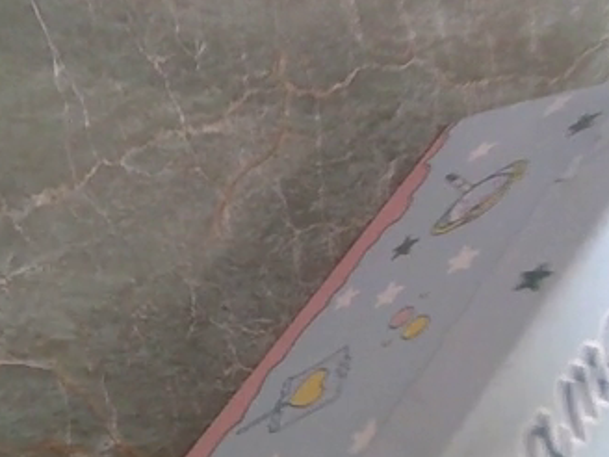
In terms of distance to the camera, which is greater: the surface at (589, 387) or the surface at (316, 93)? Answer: surface at (316, 93)
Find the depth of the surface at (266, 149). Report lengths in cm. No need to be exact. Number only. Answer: 17
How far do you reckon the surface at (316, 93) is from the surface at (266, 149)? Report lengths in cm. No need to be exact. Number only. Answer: 2
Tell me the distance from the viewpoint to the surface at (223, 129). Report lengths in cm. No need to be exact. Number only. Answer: 16
